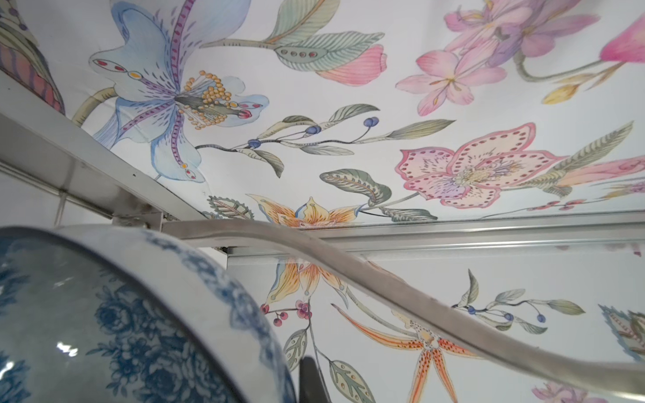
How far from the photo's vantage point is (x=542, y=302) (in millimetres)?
437

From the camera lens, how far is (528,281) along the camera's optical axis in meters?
0.447

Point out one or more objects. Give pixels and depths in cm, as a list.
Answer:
- blue floral bowl [90, 356]: 10.4 cm

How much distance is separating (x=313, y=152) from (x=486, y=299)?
329mm

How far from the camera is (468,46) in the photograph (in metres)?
0.191

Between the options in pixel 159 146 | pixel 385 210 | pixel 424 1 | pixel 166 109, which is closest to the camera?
pixel 424 1

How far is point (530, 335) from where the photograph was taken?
0.425 m

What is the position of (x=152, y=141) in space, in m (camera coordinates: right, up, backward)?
(-0.148, 0.049, -0.240)

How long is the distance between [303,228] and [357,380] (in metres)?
0.213

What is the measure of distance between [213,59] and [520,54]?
7.45 inches

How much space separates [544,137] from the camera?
0.282 meters

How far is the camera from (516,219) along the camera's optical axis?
441 mm

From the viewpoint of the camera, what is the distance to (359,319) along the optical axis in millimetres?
443

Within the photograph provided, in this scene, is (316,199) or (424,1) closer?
(424,1)

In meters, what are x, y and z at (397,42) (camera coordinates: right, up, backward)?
(0.043, 0.088, -0.184)

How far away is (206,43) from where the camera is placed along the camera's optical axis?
170mm

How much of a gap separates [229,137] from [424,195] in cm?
24.2

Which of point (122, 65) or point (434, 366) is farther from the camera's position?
point (434, 366)
